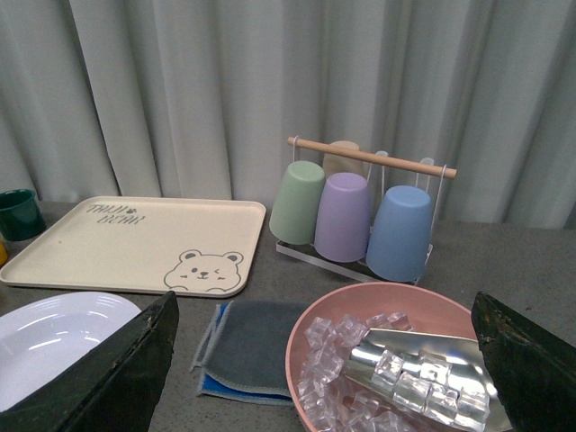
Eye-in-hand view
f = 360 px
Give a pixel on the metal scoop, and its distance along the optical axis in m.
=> (424, 355), 0.32 metres
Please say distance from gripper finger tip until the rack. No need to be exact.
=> The separation between the fingertips and the rack measures 0.44 metres.
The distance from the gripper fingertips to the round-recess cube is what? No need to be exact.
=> I can't spot any round-recess cube.
